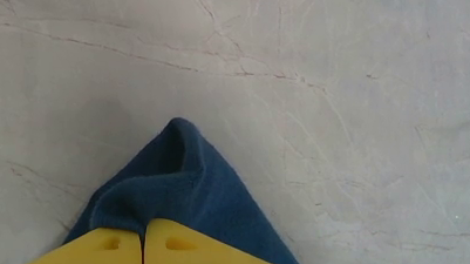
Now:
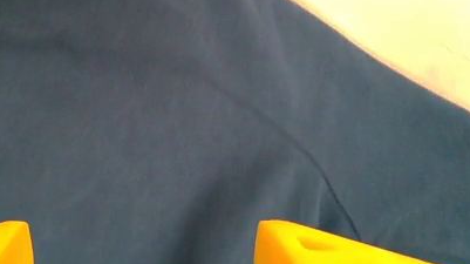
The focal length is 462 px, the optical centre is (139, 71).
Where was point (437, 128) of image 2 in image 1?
out of view
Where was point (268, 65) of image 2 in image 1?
out of view
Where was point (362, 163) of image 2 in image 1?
out of view
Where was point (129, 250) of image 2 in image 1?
out of view
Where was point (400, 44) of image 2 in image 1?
out of view
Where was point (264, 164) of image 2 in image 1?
out of view
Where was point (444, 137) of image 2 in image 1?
out of view
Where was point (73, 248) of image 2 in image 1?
out of view
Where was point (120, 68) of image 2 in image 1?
out of view
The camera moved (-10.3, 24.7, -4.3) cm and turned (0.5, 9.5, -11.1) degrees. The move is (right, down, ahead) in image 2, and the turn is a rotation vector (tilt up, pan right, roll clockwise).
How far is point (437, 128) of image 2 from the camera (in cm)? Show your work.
Match in image 1: out of view, so can't triangulate
Depth by eye ≈ 27.9 cm
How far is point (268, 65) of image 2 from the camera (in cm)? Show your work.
Match in image 1: out of view, so can't triangulate
Depth by eye ≈ 21.7 cm
